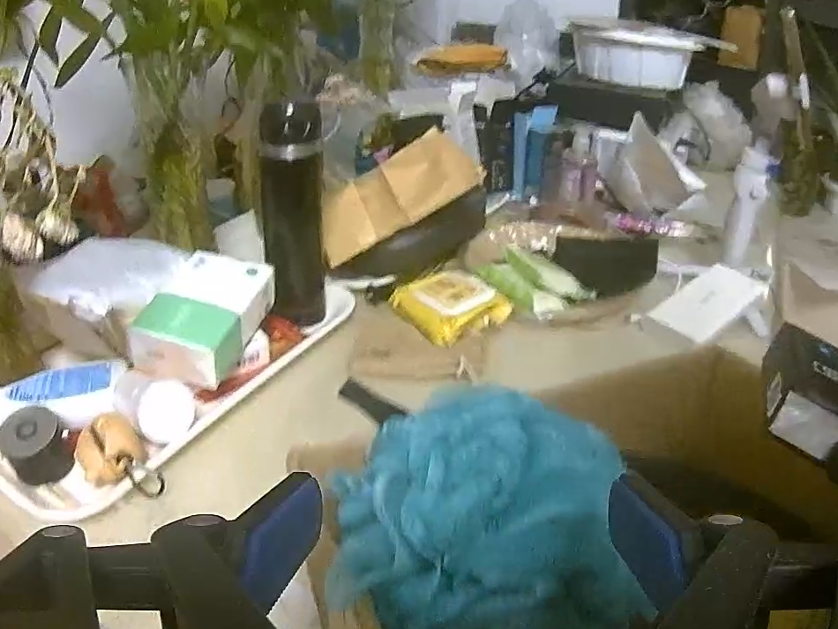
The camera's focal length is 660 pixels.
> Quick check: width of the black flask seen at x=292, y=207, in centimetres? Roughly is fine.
6 cm
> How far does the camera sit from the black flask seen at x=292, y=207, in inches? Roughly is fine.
25 in
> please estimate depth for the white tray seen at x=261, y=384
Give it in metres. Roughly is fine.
0.59 m
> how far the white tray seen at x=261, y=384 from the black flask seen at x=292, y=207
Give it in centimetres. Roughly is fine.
18 cm
